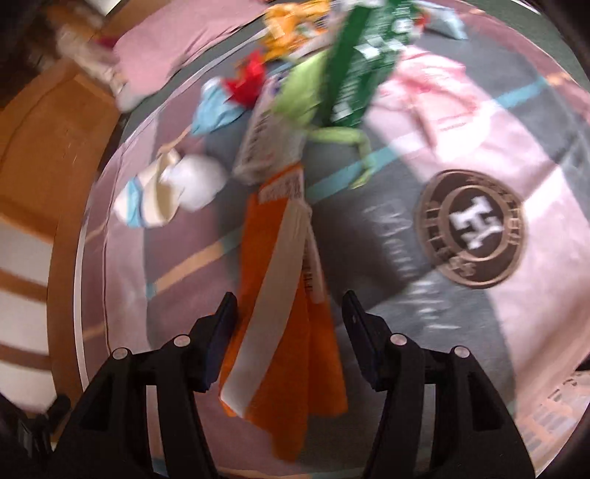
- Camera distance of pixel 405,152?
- approx. 13.8 centimeters
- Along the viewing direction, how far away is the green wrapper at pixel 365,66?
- approx. 10.6 centimeters
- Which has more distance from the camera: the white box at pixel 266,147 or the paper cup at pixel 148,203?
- the paper cup
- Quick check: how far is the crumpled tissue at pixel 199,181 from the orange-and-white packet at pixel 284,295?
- approx. 13.9 centimeters
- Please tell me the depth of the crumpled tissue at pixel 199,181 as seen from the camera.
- approx. 18.5 centimeters
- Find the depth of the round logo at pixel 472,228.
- approx. 10.6 centimeters
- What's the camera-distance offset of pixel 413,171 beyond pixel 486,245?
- approx. 3.3 centimeters
